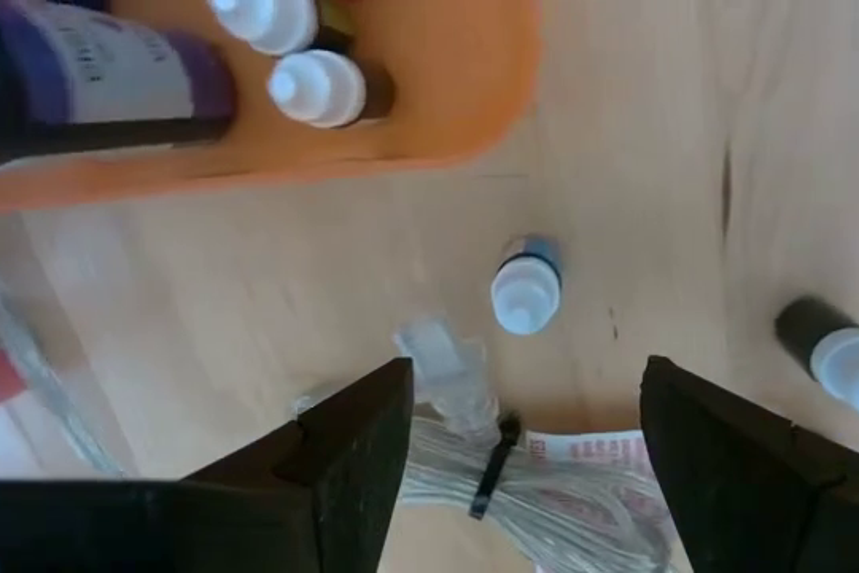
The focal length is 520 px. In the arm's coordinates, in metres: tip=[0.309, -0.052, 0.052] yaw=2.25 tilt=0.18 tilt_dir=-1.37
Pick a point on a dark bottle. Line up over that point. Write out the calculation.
Dark bottle: at (848, 357)
Where the gripper would land: (545, 302)
Offset right in the picture ≈ 0.079 m
Offset up in the picture ≈ -0.003 m
Picture right, in the arm's axes = (cos(yaw), sin(yaw)) = (cos(2.25), sin(2.25)) = (-0.628, 0.778)
Picture up, in the arm's axes = (-sin(yaw), cos(yaw)) = (-0.778, -0.628)
Move = offset right · picture right + offset up · picture up = 0.079 · (-0.628, 0.778) + (-0.003) · (-0.778, -0.628) = (-0.047, 0.063) m
Goal = tip + move = (0.309, -0.052) + (-0.047, 0.063) = (0.262, 0.011) m
Distance to move = √((-0.047)² + 0.063²) = 0.079 m
Lined up already (within 0.02 m)? 0.079 ≥ 0.02, so no
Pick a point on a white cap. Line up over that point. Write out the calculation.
White cap: at (527, 293)
Where the gripper would land: (545, 302)
Offset right in the picture ≈ -0.002 m
Offset up in the picture ≈ 0.015 m
Picture right, in the arm's axes = (cos(yaw), sin(yaw)) = (cos(2.25), sin(2.25)) = (-0.628, 0.778)
Picture up, in the arm's axes = (-sin(yaw), cos(yaw)) = (-0.778, -0.628)
Move = offset right · picture right + offset up · picture up = -0.002 · (-0.628, 0.778) + 0.015 · (-0.778, -0.628) = (-0.010, -0.011) m
Goal = tip + move = (0.309, -0.052) + (-0.010, -0.011) = (0.299, -0.063) m
Distance to move = √((-0.010)² + (-0.011)²) = 0.015 m
Lined up already (within 0.02 m)? 0.015 < 0.02, so yes
